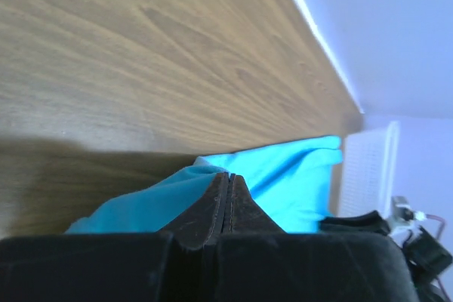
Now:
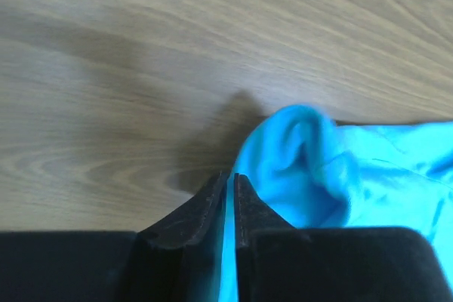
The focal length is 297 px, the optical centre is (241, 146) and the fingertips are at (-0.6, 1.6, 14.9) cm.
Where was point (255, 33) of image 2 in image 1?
[28, 73]
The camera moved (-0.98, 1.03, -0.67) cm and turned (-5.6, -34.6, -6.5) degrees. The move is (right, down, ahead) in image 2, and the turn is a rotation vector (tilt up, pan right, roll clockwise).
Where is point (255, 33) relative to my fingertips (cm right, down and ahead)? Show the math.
Same point in image 1: (28, 73)
Lens distortion: small, but the shift is too small to rely on once the turn is undone
Estimated depth ~ 18.3 cm
Right of the camera = (x - centre x) * depth / focal length = (255 - 241) * 18.3 / 297 = 0.9 cm
Down from the camera = (y - centre y) * depth / focal length = (33 - 146) * 18.3 / 297 = -7.0 cm
Offset = (right, down, depth) - fingertips = (0.9, -7.0, 18.3) - (-0.6, 1.6, 14.9) = (1.5, -8.6, 3.4) cm
Between the fingers? no
